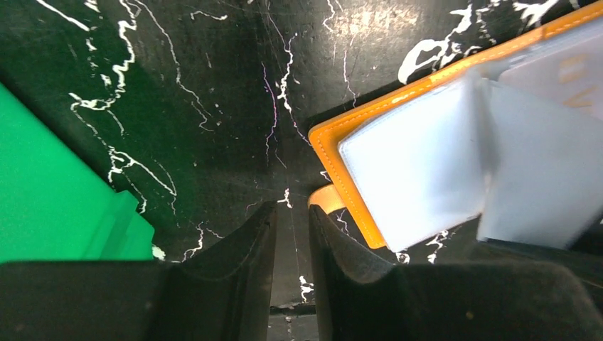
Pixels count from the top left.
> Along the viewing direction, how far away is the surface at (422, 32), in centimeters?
around 12.0 centimeters
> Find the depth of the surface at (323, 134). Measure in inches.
around 5.7 inches
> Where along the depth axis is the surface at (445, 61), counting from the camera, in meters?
around 0.128 meters
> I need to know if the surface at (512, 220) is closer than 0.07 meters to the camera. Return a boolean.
false
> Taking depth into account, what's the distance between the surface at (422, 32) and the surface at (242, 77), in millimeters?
around 74 millimeters
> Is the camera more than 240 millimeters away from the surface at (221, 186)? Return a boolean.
false
